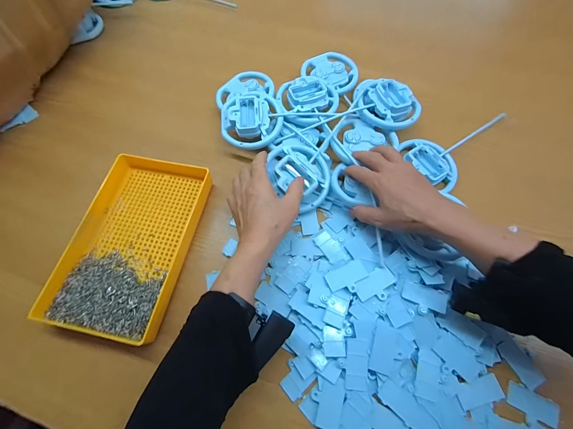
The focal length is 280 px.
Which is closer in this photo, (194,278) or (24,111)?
(194,278)

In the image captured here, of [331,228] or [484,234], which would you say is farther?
[331,228]

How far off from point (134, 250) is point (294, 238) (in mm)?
225

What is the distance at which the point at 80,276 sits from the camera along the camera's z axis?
0.37 metres

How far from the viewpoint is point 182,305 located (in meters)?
0.38

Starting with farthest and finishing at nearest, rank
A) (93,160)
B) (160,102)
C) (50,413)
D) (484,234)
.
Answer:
1. (160,102)
2. (93,160)
3. (50,413)
4. (484,234)

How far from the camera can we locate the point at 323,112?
45.4 cm

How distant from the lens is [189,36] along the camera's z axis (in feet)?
1.92

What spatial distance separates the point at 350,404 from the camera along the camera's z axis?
0.31m

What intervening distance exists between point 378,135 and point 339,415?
1.252ft

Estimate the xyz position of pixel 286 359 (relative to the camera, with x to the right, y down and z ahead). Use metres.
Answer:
(0.000, 0.176, 0.339)

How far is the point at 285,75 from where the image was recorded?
53.1 cm

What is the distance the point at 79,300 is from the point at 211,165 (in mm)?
257

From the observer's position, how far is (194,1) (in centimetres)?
64.5

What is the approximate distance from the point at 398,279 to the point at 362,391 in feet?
0.45

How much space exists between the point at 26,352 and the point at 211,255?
25.7 cm

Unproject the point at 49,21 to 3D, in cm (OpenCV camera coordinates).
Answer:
(-41.4, -33.7, 47.5)

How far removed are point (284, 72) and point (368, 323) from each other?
46.7 cm

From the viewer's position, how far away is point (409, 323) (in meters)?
0.34

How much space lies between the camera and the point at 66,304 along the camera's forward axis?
1.153ft

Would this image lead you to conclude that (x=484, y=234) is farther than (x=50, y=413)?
No

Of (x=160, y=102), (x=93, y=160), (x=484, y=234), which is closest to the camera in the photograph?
(x=484, y=234)

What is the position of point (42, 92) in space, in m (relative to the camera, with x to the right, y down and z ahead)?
(-0.483, -0.242, 0.542)
